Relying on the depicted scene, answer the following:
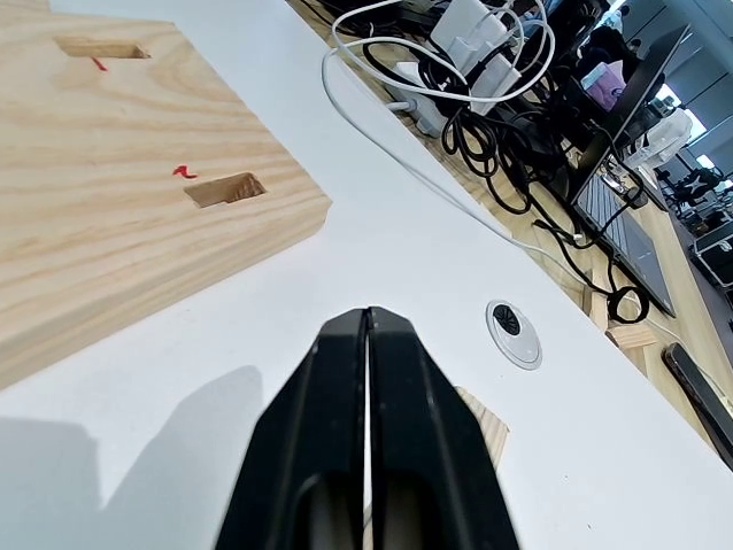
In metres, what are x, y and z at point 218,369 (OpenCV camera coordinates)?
(-0.058, 0.037, 0.136)

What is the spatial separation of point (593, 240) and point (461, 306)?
414 mm

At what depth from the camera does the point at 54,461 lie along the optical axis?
97 millimetres

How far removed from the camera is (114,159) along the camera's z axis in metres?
0.133

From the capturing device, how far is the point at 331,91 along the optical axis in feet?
1.025

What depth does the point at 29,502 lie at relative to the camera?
89mm

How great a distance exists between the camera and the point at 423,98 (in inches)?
15.42

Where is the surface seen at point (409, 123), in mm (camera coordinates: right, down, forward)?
(48, -167, 397)

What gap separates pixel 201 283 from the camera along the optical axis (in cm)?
14.6

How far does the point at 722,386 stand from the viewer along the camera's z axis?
0.508 m

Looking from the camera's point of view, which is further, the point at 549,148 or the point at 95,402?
the point at 549,148

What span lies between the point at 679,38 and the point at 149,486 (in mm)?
741

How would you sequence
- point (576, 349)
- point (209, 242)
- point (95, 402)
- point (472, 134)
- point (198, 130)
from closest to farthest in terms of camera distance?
point (95, 402), point (209, 242), point (198, 130), point (576, 349), point (472, 134)

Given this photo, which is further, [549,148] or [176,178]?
[549,148]

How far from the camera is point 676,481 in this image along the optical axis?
274 mm

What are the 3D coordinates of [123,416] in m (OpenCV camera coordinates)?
(-0.080, 0.046, 0.112)

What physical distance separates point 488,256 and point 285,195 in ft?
0.664

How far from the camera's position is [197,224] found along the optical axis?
0.449ft

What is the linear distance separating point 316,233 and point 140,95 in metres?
0.101

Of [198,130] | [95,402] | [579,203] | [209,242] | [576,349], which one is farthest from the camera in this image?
[579,203]

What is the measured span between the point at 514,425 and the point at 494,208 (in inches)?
10.31

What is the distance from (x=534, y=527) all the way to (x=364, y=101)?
1.145ft
